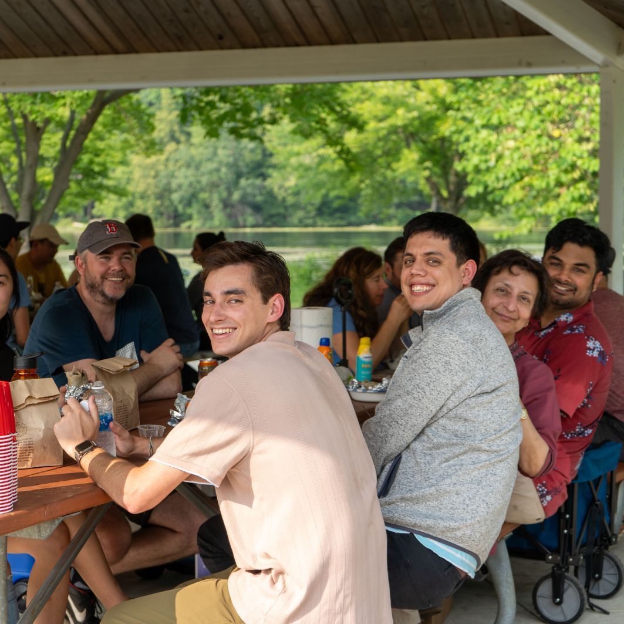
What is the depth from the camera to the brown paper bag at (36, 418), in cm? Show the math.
Opposite edges: (33, 379), (40, 467)
True size across the line of sight ≈ 23.2 cm
Apparent size = √((40 - 33)² + (467 - 379)²) = 88 px
Focal length ≈ 830 px
Depth = focal length × true size / apparent size = 830 × 23.2 / 88 = 218.8 cm
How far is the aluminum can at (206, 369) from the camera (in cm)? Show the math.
Opposite edges: (198, 378), (217, 362)
True size across the line of sight ≈ 9.9 cm
Apparent size = √((217 - 198)² + (378 - 362)²) = 25 px
Depth = focal length × true size / apparent size = 830 × 9.9 / 25 = 328.7 cm
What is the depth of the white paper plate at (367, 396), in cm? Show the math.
Opposite edges: (350, 395), (384, 397)
True size across the line of sight ≈ 14.1 cm
Apparent size = √((384 - 350)² + (397 - 395)²) = 34 px
Depth = focal length × true size / apparent size = 830 × 14.1 / 34 = 344.2 cm
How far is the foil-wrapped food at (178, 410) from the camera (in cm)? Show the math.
Opposite edges: (186, 394), (170, 426)
True size across the line of sight ≈ 11.9 cm
Apparent size = √((186 - 170)² + (426 - 394)²) = 36 px
Depth = focal length × true size / apparent size = 830 × 11.9 / 36 = 274.4 cm
